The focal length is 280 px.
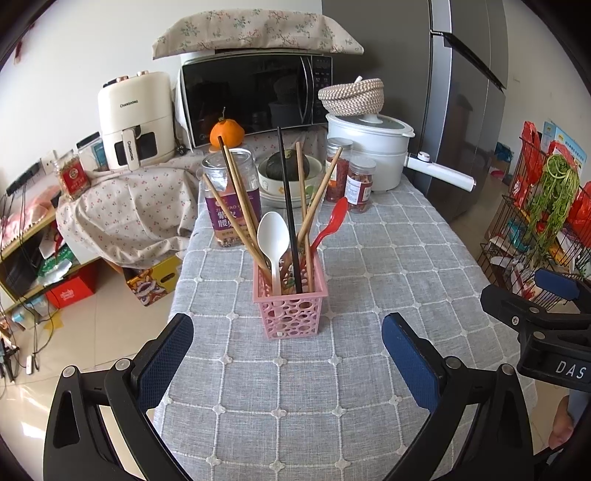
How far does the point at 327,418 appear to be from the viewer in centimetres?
20.9

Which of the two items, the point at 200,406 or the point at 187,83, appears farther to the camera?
the point at 187,83

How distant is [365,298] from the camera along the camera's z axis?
0.337 m

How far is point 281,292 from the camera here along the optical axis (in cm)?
26.8

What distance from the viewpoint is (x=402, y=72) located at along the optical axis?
48.9 centimetres

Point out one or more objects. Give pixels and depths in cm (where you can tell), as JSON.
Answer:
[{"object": "microwave", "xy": [254, 96], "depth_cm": 52.1}, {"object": "grey checked tablecloth", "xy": [370, 296], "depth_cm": 33.8}, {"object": "large jar", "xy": [231, 191]}, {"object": "white spoon", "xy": [273, 236], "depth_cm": 25.2}, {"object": "pink perforated utensil basket", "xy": [291, 310], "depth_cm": 24.8}, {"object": "red spoon", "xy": [330, 224], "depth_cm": 25.2}]

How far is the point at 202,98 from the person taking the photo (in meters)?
0.457

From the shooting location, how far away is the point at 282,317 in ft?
0.838

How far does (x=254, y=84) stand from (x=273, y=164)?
26.9 cm

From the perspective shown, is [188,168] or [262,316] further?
[188,168]

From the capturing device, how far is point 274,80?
508 mm

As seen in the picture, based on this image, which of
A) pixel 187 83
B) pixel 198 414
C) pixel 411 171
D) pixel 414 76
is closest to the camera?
pixel 198 414

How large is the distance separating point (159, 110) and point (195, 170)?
222 mm

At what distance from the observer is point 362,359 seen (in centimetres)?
26.4

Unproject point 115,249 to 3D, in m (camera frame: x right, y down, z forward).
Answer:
(-0.535, 0.000, 0.555)

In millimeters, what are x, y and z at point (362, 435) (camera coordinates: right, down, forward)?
(85, 214, 187)

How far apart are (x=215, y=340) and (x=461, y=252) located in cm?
51.0

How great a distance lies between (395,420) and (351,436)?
0.186ft
